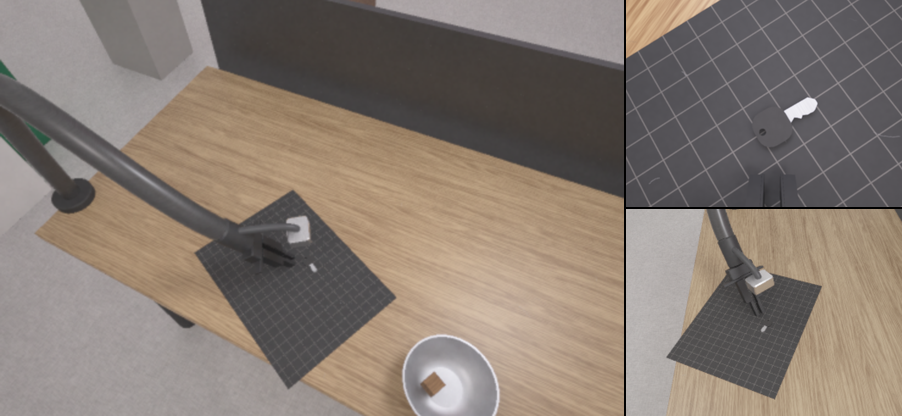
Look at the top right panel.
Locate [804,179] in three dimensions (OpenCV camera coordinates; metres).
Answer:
(0.022, 0.042, 0.110)

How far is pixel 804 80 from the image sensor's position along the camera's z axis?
12.0 centimetres

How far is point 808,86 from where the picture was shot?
0.119 m

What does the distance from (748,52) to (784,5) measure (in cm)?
3.8

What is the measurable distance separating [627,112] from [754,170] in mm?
84

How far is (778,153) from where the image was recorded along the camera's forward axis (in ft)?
0.371

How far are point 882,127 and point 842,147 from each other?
0.025 metres

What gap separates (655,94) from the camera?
0.412ft

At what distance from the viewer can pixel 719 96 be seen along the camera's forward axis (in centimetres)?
12.2

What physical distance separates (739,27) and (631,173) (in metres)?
0.108

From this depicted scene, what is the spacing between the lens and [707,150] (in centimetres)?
11.7

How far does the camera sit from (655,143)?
0.393ft

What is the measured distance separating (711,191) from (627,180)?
0.163 ft

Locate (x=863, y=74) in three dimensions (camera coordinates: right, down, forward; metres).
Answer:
(0.058, -0.017, 0.118)

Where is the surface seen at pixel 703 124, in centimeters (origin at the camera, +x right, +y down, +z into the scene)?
(-3.5, 1.2, 12.0)

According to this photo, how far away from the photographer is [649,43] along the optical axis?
5.22 inches

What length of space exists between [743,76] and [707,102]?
0.026 meters

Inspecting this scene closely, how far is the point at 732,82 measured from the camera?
0.405 feet
